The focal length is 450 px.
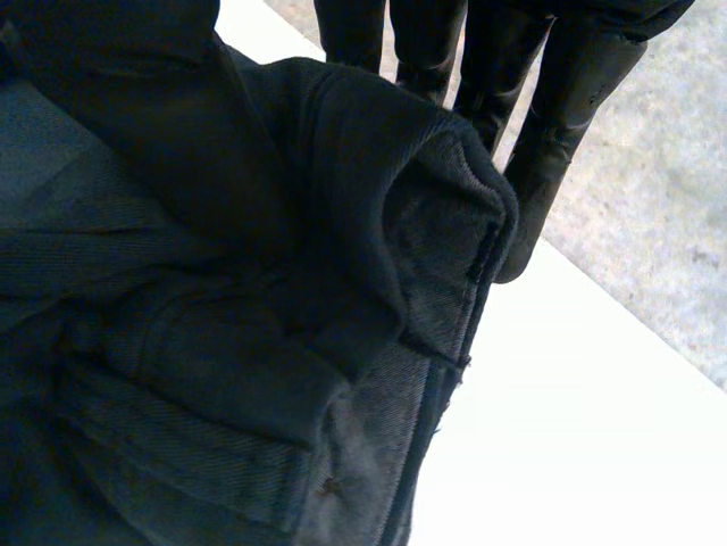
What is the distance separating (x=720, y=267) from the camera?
1.744ft

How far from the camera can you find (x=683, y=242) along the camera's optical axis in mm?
543

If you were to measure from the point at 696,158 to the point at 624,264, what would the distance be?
14.7 centimetres

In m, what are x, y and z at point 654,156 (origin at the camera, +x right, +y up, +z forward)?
(0.356, 0.136, 0.534)

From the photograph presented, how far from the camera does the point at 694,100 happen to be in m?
0.501

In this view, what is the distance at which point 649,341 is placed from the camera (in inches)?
22.08

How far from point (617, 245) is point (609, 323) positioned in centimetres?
11.0

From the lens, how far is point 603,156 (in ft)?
1.845

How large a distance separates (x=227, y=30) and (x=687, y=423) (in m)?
0.730

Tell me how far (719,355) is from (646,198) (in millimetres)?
219

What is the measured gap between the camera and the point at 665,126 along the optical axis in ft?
1.709

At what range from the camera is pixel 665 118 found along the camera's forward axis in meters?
0.519

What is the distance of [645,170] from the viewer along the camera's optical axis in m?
0.543

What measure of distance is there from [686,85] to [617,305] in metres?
0.268

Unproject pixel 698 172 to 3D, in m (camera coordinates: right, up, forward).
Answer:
(0.395, 0.113, 0.517)

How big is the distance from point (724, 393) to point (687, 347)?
0.232ft

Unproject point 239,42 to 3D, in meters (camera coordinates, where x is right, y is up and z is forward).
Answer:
(-0.157, 0.295, 0.579)

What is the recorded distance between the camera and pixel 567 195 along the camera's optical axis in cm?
59.6
